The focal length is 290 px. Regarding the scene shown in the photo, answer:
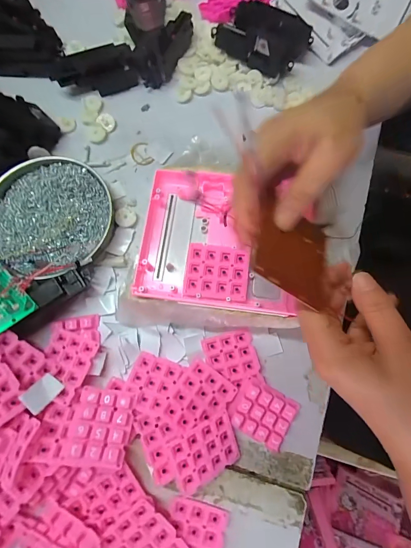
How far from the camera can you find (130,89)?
37.4 centimetres

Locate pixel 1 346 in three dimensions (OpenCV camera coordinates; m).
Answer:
(-0.177, 0.063, 0.266)

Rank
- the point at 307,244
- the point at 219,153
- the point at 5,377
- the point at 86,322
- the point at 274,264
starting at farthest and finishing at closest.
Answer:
the point at 219,153, the point at 86,322, the point at 5,377, the point at 307,244, the point at 274,264

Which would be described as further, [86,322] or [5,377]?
[86,322]

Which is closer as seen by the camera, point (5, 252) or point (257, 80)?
point (5, 252)

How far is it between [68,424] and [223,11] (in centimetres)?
50.5

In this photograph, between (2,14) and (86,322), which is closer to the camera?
(86,322)

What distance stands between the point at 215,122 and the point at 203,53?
0.097 meters

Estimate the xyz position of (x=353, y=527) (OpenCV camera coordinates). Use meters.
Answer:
(0.303, 0.517, 0.590)

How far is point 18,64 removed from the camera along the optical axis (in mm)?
365

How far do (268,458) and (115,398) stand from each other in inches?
6.06

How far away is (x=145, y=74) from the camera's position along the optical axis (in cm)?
36.8

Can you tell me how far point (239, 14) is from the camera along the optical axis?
0.346 meters

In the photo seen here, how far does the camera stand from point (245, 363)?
287 mm

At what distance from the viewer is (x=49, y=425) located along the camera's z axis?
25.7cm

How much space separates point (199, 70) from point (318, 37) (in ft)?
0.534

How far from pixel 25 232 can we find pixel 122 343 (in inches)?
6.42

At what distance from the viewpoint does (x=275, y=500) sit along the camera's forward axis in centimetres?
26.0

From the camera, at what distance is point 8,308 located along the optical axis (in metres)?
0.273

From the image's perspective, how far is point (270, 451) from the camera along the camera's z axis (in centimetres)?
27.7

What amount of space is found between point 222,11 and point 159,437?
50.4cm

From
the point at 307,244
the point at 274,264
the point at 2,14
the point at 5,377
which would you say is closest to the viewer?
the point at 274,264

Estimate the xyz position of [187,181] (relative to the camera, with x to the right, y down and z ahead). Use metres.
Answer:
(-0.018, -0.098, 0.305)
